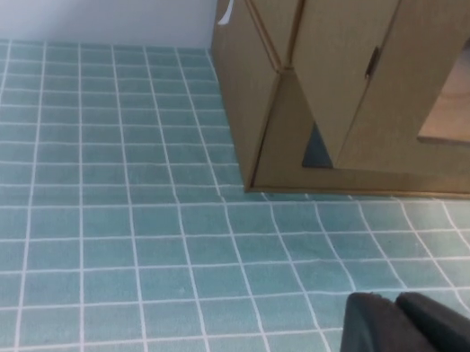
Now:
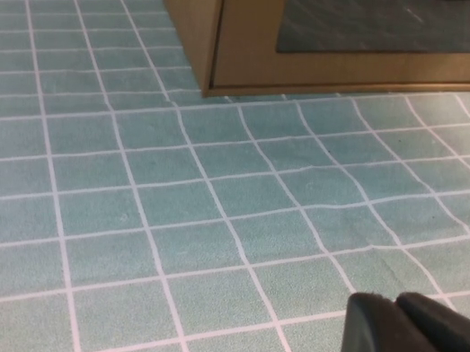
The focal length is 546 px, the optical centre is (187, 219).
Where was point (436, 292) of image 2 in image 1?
out of view
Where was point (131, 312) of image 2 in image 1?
out of view
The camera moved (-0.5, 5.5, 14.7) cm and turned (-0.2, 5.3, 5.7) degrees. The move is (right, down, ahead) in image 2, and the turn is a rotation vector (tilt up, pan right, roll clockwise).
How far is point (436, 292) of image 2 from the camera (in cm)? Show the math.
In image 1: out of view, so can't triangulate
Depth by eye ~ 18.8 cm
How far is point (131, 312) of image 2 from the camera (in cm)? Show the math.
In image 1: out of view, so can't triangulate
Depth by eye ~ 16.8 cm
